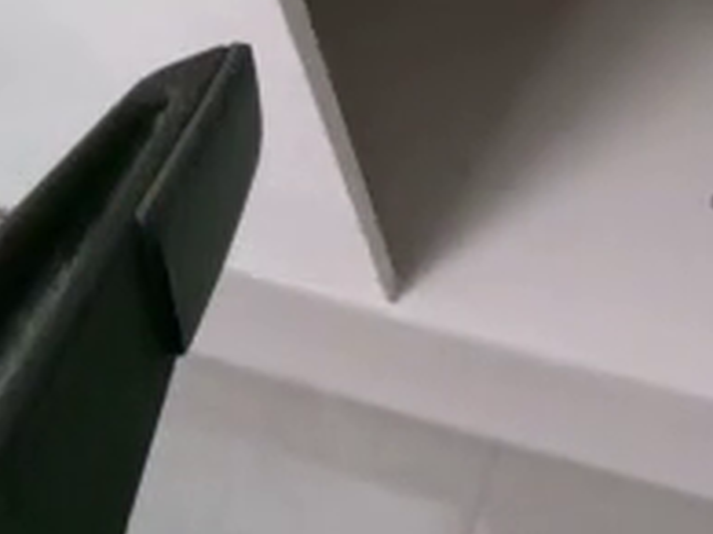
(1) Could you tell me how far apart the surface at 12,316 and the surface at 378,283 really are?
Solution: 0.331 meters.
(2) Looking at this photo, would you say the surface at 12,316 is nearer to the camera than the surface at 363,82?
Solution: Yep.
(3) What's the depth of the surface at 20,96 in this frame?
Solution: 0.388 meters.
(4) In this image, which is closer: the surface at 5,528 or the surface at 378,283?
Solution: The surface at 5,528.
